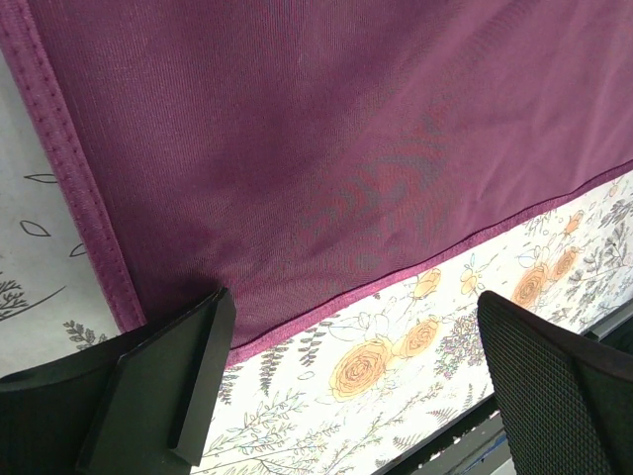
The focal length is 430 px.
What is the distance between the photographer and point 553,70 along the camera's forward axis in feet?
0.631

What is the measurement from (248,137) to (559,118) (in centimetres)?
17.1

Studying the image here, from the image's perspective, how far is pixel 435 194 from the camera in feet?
0.613

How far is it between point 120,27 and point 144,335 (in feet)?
0.238

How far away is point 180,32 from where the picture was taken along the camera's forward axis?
0.111m

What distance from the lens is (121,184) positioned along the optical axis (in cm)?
12.0

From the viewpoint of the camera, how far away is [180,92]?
11.8 centimetres

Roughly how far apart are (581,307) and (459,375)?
0.165 metres

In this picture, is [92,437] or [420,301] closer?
[92,437]

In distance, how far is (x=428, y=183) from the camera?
0.182 m

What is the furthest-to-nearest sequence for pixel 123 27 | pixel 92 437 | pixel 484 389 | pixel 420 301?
pixel 484 389
pixel 420 301
pixel 123 27
pixel 92 437

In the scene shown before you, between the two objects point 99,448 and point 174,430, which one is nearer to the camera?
point 99,448

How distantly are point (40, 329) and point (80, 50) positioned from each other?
7.8cm

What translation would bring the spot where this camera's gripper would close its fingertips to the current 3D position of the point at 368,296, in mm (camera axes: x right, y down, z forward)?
(12, 7, 48)

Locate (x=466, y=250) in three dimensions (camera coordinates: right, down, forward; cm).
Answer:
(8.0, 0.7, 21.9)

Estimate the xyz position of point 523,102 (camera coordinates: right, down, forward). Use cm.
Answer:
(9.7, -6.3, 19.1)

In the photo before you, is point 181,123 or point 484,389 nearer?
point 181,123

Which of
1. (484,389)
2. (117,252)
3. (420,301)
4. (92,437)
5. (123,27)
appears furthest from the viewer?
(484,389)

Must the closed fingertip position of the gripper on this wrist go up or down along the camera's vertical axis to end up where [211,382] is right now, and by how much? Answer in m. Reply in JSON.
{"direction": "down", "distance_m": 0.023}

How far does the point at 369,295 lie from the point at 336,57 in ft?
0.346

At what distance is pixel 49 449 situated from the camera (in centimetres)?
6.6

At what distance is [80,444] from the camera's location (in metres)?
0.073

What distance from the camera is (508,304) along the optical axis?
12.0cm

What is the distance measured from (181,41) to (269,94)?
28mm

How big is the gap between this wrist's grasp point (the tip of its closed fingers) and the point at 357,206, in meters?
0.038

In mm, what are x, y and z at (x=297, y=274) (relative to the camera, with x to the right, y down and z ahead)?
(-7, 15, 169)

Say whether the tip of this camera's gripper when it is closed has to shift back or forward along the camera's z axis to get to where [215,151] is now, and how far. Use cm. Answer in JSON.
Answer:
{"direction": "back", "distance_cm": 1.9}
